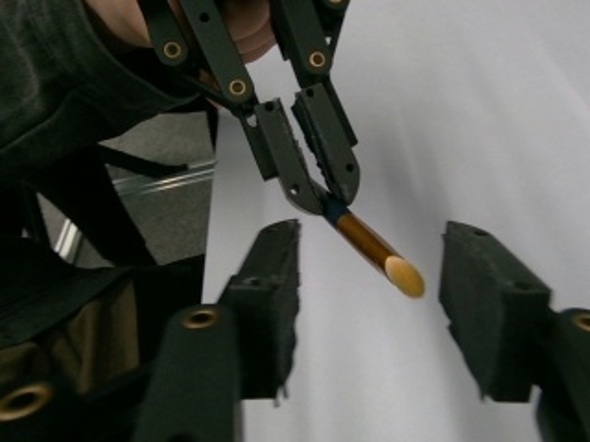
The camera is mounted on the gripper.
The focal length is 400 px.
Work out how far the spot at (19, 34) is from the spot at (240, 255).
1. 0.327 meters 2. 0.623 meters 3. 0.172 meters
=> 3.
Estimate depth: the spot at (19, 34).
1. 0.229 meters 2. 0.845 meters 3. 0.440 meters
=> 1.
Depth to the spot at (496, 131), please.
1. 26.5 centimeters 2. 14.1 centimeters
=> 1.
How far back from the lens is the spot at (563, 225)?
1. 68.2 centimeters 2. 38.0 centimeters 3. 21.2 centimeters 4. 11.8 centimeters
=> 3.
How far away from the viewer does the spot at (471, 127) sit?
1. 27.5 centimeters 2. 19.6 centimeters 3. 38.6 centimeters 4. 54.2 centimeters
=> 1.
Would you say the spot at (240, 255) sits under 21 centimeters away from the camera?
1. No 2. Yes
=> 1.
